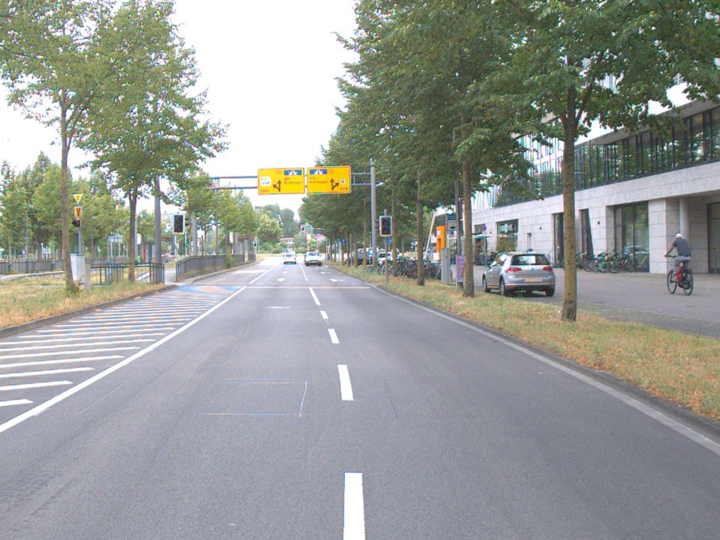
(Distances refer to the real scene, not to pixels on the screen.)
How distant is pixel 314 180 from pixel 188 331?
44383 millimetres

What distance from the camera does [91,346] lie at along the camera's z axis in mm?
14653

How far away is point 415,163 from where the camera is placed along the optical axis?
3362 cm

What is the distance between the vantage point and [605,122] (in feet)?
56.9

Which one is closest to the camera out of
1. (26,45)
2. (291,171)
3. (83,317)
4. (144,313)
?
(26,45)

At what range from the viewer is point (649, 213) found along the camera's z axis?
4765cm

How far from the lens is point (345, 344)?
1481 centimetres

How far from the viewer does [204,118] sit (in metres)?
37.1

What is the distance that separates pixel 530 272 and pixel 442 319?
9960mm

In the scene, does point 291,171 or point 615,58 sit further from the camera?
point 291,171

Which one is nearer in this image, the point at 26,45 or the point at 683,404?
the point at 683,404

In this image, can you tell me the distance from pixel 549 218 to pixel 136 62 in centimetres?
4195

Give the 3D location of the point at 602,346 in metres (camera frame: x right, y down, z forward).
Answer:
(3.36, 1.01, 12.72)

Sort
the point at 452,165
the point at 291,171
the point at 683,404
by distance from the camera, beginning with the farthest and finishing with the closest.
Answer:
1. the point at 291,171
2. the point at 452,165
3. the point at 683,404

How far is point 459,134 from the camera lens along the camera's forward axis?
98.5 ft

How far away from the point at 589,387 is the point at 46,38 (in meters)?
12.9

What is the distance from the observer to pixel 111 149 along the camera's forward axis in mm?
34481

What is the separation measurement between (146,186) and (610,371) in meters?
26.5

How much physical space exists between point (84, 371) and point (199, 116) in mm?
26721

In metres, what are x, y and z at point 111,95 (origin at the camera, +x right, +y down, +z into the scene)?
(-6.83, -4.59, 24.22)

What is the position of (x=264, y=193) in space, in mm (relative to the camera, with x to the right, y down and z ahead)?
(-6567, -5021, 61204)

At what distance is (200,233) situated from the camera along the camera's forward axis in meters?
60.1

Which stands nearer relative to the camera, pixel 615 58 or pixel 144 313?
pixel 615 58
